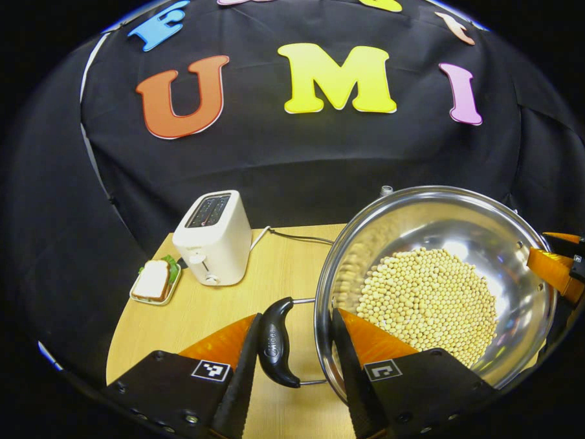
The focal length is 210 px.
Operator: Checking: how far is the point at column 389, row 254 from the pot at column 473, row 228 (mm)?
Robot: That's roughly 112 millimeters.
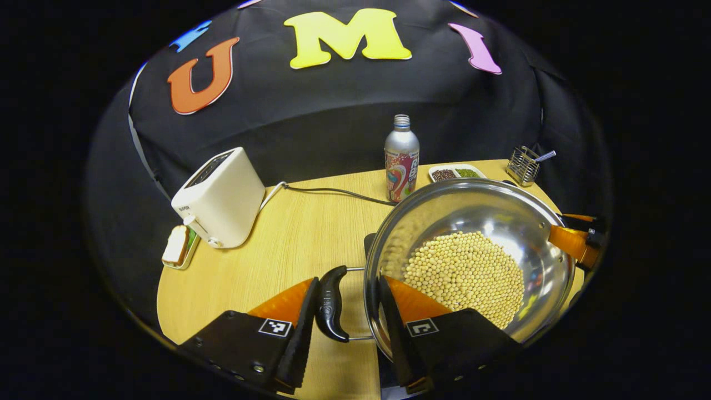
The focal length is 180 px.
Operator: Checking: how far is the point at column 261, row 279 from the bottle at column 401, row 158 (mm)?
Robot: That's roughly 328 millimeters.
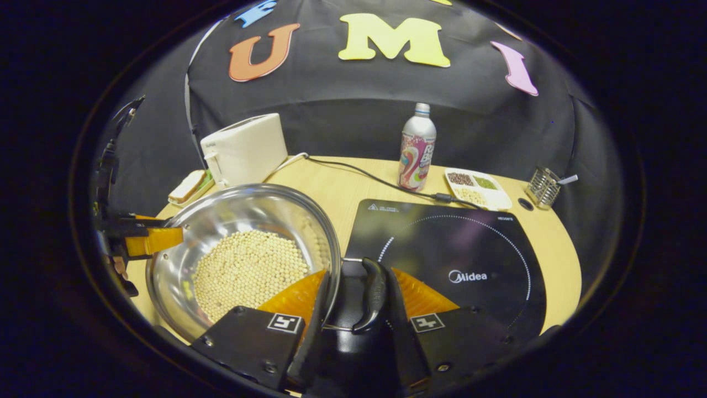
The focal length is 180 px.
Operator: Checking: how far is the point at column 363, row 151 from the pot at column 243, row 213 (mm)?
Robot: That's roughly 461 millimeters.
